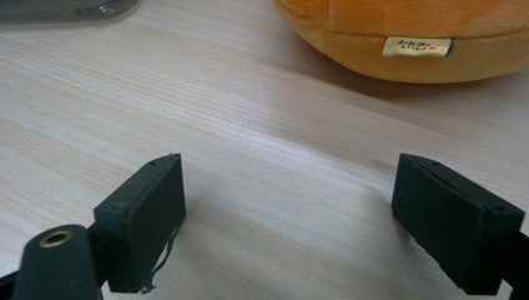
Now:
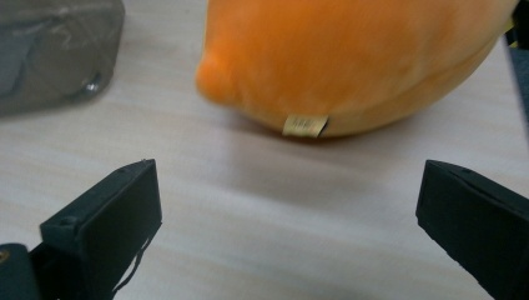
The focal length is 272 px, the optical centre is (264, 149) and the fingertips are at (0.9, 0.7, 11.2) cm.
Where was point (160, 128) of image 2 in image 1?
[195, 57]
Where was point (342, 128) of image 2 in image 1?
[453, 69]
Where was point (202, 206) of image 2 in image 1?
[245, 152]
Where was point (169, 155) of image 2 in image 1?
[204, 89]
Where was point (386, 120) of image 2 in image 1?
[505, 70]
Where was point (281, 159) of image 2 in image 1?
[347, 110]
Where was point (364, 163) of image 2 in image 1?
[454, 126]
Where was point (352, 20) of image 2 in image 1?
out of view
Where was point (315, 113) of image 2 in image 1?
[432, 33]
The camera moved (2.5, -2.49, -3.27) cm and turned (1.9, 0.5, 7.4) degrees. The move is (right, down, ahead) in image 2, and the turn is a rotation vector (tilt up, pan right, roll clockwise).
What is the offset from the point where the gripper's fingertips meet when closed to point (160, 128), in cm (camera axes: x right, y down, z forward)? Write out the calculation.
Same point in image 1: (195, 57)
Lens distortion: small
With the camera's turn undone = (195, 57) rotated by (-1.9, -0.5, -7.4) degrees = (183, 76)
Parallax in y = 76 - 128 = -52 px
Pixels from centre = 76 - 149 = -73 px
Depth = (focal length · move down - pixels from centre · move ahead) / parallax = (272 · (-2.49) - (-73) · (-3.27)) / (-52) = (-677.28 - 238.71) / (-52) = -915.99 / (-52) = 17.6 cm
Right of the camera = (x - centre x) · depth / focal length = (160 - 264) · 17.6 / 272 = -6.7 cm
Down from the camera = (y - centre y) · depth / focal length = (128 - 149) · 17.6 / 272 = -1.4 cm
From the fingertips = (right, down, depth) - fingertips = (-6.7, -1.4, 17.6) - (0.9, 0.7, 11.2) = (-7.6, -2.1, 6.4) cm
If I closed now, would that point be between the fingertips? no
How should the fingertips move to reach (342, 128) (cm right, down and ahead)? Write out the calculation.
Same point in image 1: (453, 69)
Lens distortion: small
With the camera's turn undone = (453, 69) rotated by (-1.9, -0.5, -7.4) degrees = (436, 56)
Parallax in x = 436 - 342 = 94 px
Pixels from centre = 436 - 264 = 172 px
Depth = (focal length · move right - pixels from centre · move ahead) / parallax = (272 · 2.5 - 172 · (-3.27)) / 94 = (680 - (-562.44)) / 94 = 1242.44 / 94 = 13.2 cm
Right of the camera = (x - centre x) · depth / focal length = (342 - 264) · 13.2 / 272 = 3.8 cm
Down from the camera = (y - centre y) · depth / focal length = (128 - 149) · 13.2 / 272 = -1.0 cm
From the fingertips = (right, down, depth) - fingertips = (3.8, -1.0, 13.2) - (0.9, 0.7, 11.2) = (2.9, -1.7, 2.0) cm
If I closed now, would that point be between the fingertips? no
